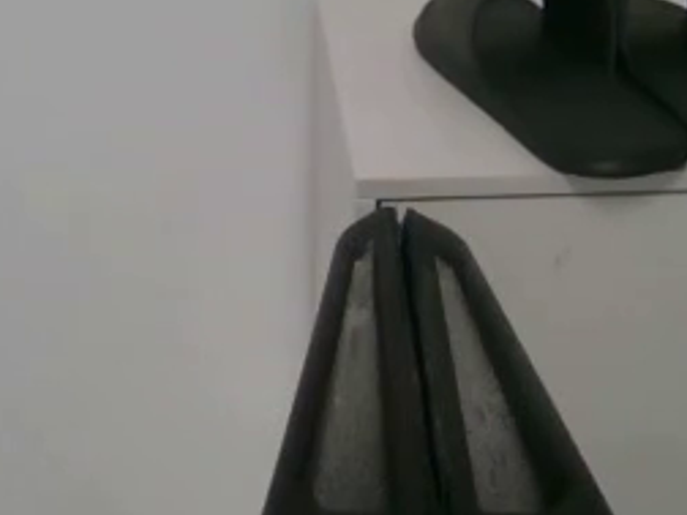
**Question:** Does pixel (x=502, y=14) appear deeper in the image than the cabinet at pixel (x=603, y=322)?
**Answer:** yes

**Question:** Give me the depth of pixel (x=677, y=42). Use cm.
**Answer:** The distance from the camera to pixel (x=677, y=42) is 45.0 centimeters.

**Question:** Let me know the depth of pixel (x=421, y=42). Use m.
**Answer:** The distance between the lens and pixel (x=421, y=42) is 0.461 meters.

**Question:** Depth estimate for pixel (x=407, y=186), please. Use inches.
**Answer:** Pixel (x=407, y=186) is at a depth of 13.8 inches.

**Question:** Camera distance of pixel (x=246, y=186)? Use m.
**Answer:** The z-distance from the camera to pixel (x=246, y=186) is 0.645 meters.

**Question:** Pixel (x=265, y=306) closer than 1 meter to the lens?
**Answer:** yes

